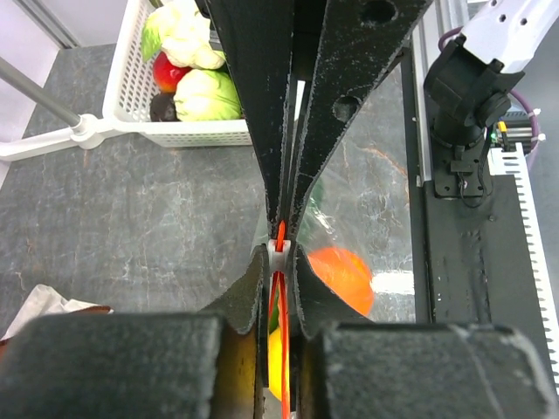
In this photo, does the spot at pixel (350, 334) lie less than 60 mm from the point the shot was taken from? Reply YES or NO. YES
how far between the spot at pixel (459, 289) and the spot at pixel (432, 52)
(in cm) 36.9 cm
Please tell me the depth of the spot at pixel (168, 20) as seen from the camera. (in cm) 43.4 cm or so.
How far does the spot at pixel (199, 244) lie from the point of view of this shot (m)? Depth: 0.493 m.
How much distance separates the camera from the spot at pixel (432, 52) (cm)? About 53.7 cm.
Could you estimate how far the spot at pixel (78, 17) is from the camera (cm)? That's 69.6 cm.
